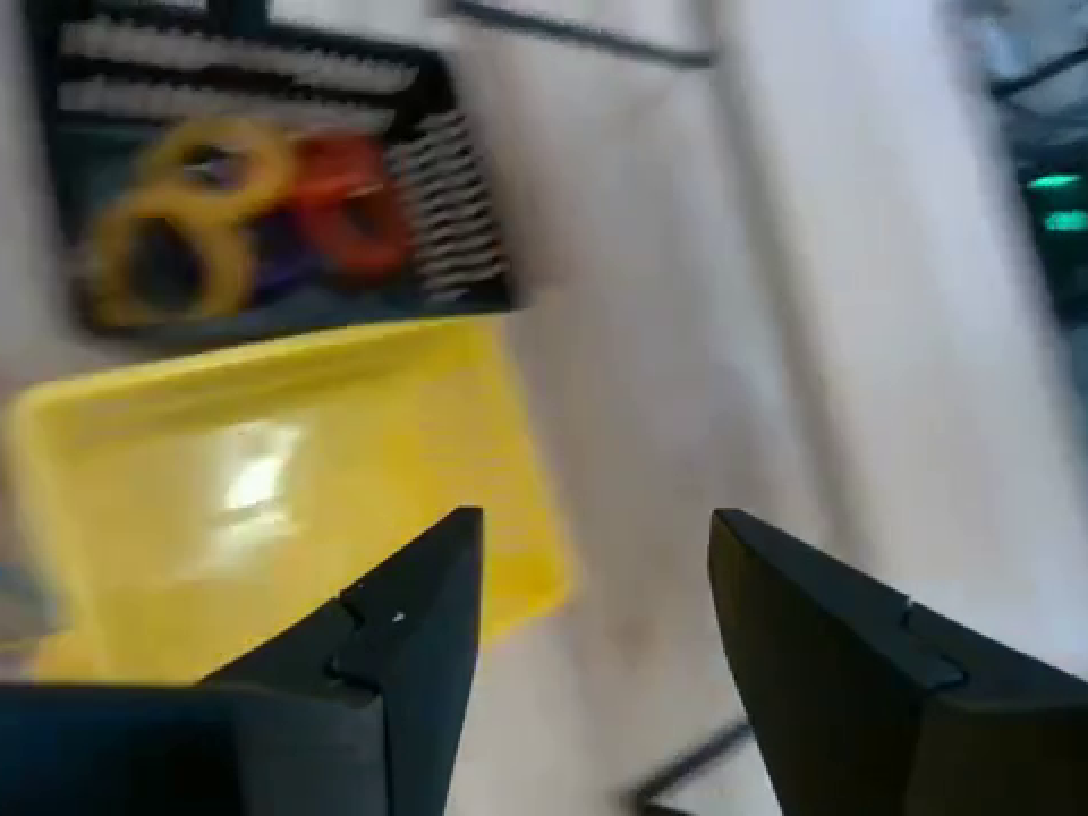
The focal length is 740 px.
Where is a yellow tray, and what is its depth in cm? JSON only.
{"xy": [227, 474], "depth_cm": 26.4}
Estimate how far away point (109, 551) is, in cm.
23.8
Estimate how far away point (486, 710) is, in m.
0.305
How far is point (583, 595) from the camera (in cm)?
34.6
